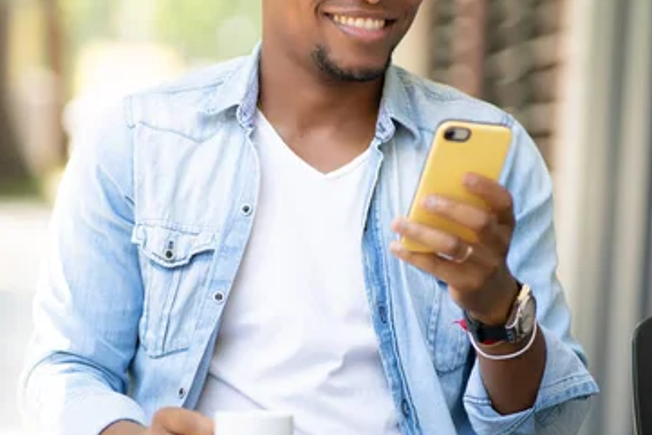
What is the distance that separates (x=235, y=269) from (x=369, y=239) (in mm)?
215

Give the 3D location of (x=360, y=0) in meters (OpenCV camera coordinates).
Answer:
(0.05, -0.34, 2.47)

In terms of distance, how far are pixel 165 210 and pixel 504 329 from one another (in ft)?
2.07

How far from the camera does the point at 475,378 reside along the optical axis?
238cm

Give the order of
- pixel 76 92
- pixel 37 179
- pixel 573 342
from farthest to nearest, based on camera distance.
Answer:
pixel 76 92 → pixel 37 179 → pixel 573 342

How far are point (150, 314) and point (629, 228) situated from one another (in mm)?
2998

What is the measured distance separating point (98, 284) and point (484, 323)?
0.66m

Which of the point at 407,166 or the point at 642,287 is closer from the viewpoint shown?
the point at 407,166

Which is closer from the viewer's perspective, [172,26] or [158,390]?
[158,390]

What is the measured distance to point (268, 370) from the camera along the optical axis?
2.46m

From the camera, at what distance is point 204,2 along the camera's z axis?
46.6 metres

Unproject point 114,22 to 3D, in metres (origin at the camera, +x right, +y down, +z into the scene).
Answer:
(-6.27, -5.78, 46.94)

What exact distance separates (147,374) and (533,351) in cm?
63

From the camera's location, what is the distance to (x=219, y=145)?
8.45ft

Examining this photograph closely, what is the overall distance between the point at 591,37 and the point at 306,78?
10.5 feet

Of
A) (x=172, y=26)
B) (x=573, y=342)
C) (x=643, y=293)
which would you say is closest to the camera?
(x=573, y=342)

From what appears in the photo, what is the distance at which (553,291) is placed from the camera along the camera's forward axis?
8.16 ft

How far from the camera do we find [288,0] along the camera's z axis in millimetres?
2561

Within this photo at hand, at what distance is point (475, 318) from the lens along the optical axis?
2154mm

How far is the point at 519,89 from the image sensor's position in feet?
24.9

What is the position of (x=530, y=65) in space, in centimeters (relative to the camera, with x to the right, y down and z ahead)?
(93, -69, 724)

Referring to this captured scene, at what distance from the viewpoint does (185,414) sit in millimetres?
1954

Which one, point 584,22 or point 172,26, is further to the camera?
point 172,26
